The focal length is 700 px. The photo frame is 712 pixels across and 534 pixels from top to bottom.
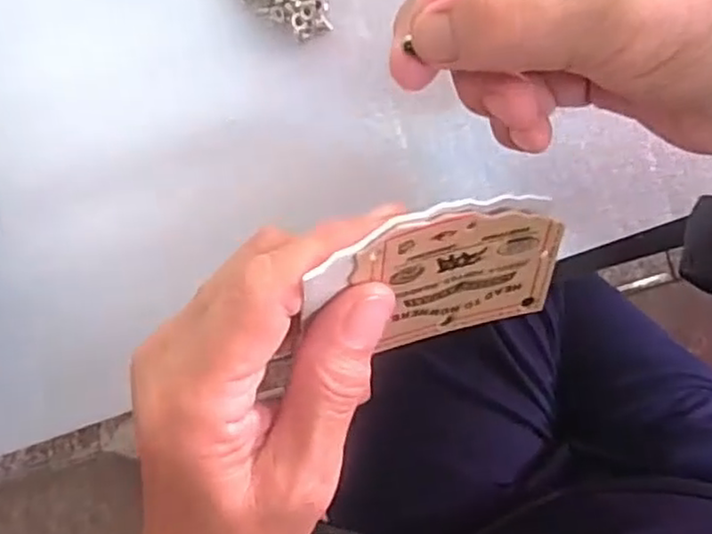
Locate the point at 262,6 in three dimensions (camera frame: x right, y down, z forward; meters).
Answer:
(-0.036, -0.101, 0.277)

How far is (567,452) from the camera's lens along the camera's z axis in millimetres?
438

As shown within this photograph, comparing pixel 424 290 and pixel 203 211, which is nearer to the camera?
pixel 424 290

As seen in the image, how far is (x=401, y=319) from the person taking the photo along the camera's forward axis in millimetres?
219

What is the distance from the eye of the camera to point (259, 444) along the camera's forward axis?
0.672 feet

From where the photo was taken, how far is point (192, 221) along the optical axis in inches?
11.29

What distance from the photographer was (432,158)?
0.893 ft

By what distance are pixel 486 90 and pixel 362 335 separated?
81 millimetres

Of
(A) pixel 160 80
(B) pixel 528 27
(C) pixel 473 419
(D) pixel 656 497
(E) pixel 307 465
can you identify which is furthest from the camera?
(C) pixel 473 419

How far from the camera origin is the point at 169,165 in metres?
0.285

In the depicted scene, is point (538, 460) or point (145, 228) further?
point (538, 460)

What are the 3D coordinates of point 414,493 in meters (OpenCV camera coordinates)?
(0.035, 0.134, 0.410)

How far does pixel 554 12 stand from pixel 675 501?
30.5cm

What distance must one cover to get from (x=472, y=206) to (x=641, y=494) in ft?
0.882

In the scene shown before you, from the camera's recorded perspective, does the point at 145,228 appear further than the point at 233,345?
Yes

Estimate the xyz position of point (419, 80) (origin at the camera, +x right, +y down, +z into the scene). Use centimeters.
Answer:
(2.0, -5.7, 21.2)

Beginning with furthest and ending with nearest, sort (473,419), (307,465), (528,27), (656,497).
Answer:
(473,419) → (656,497) → (307,465) → (528,27)

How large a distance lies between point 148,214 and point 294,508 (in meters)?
0.139

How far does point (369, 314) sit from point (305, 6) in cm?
13.9

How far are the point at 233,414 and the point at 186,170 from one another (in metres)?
0.126

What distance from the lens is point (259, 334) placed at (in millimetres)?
186

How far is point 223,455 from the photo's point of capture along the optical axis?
193mm

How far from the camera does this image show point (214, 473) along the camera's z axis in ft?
0.634
